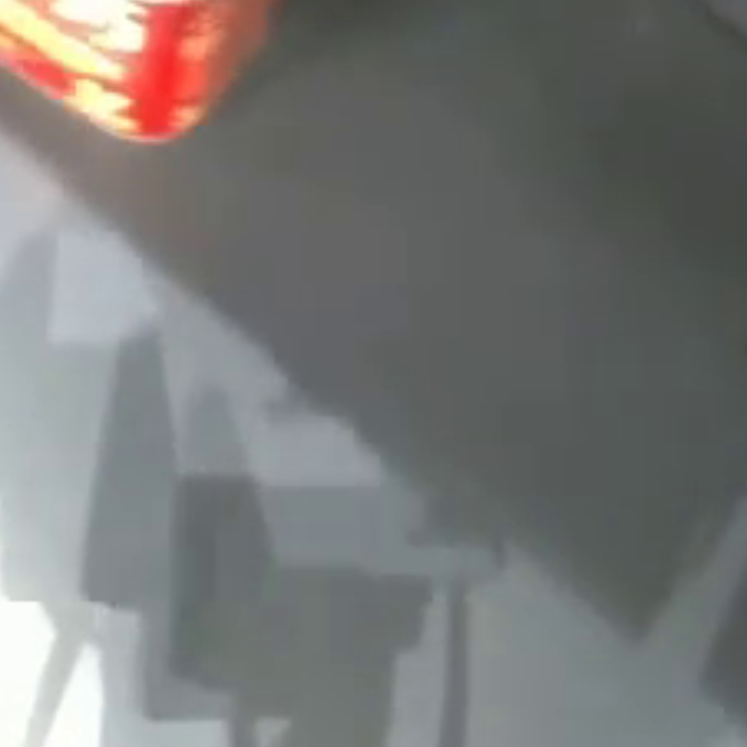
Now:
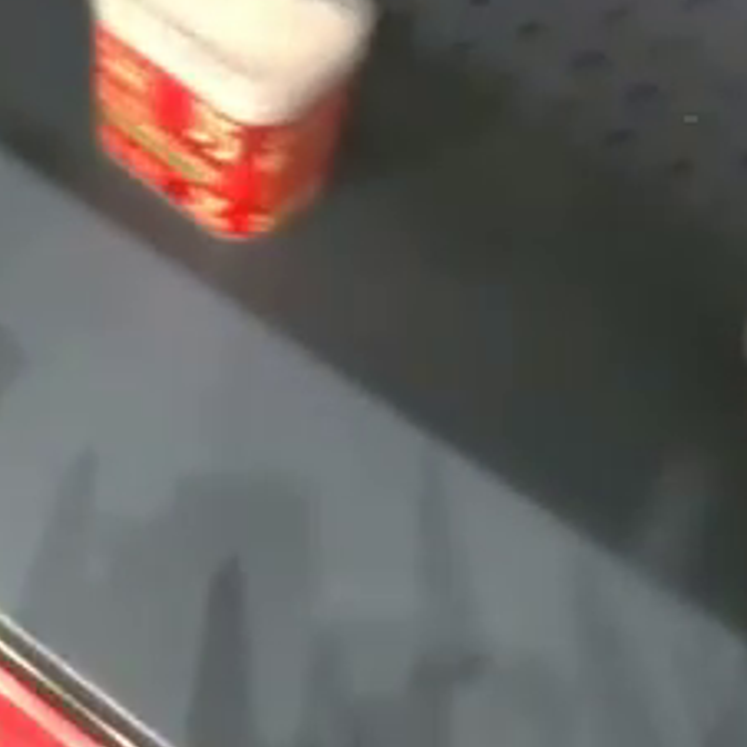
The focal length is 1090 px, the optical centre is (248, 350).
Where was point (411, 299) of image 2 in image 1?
[385, 230]
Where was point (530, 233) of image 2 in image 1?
[571, 122]
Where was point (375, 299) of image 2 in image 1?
[331, 230]
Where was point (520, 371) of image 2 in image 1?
[532, 349]
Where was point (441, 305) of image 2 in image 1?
[428, 242]
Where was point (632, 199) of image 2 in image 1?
[727, 68]
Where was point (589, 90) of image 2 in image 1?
out of view
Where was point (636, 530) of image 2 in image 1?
[666, 592]
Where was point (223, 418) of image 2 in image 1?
[94, 424]
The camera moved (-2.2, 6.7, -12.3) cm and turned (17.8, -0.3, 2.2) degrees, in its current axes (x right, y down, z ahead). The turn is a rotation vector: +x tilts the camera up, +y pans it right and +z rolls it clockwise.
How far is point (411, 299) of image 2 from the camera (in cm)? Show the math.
In image 1: (385, 230)
Lens distortion: small
Without the rotation = (385, 230) rotated by (-17.8, 0.3, -2.2) degrees = (395, 567)
Disparity in y = 567 - 299 = 268 px
Pixels from centre = 567 - 350 = 217 px
Depth = (focal length * move down - pixels from centre * move ahead) / disparity = (1090 * 6.7 - 217 * (-12.3)) / 268 = (7303 - (-2669.1)) / 268 = 9972.1 / 268 = 37.2 cm
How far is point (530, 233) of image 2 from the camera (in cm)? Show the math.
In image 1: (571, 122)
Lens distortion: small
Without the rotation = (571, 122) rotated by (-17.8, 0.3, -2.2) degrees = (569, 452)
Disparity in y = 452 - 233 = 219 px
Pixels from centre = 452 - 350 = 102 px
Depth = (focal length * move down - pixels from centre * move ahead) / disparity = (1090 * 6.7 - 102 * (-12.3)) / 219 = (7303 - (-1254.6)) / 219 = 8557.6 / 219 = 39.1 cm
